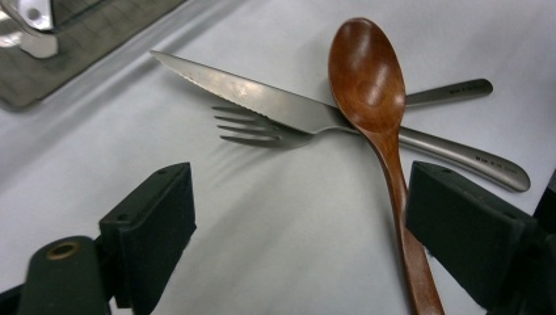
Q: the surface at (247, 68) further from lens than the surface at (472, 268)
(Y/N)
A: Y
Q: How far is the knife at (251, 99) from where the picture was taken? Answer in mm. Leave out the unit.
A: 153
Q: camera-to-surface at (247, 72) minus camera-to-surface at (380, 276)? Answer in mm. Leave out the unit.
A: 27
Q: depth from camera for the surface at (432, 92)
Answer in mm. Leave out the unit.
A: 183
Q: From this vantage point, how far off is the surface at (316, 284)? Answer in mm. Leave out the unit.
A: 140
